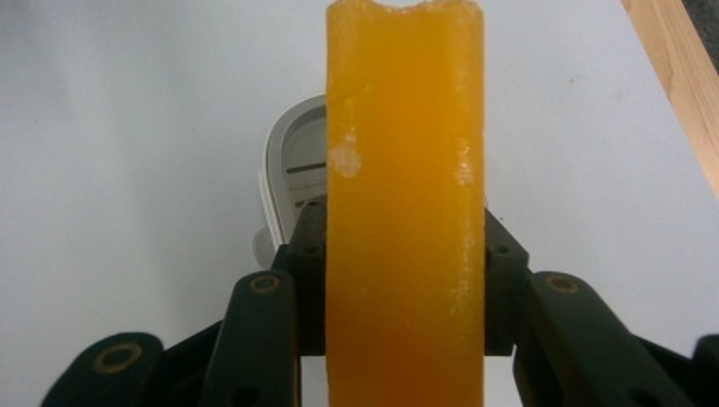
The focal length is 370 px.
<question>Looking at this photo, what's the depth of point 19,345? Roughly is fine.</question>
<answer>20 cm.</answer>
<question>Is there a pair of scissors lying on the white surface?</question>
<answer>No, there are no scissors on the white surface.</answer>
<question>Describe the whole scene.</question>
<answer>A black gripper holds a translucent orange bar upright in front of the camera. Behind it, a pale grey or white object with a rounded end rests on a plain white surface. A strip of light wood shows at the upper right.</answer>
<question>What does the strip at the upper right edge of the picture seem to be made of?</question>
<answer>Light-coloured wood</answer>
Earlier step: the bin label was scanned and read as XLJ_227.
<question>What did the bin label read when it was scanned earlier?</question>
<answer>The bin label read XLJ_227.</answer>
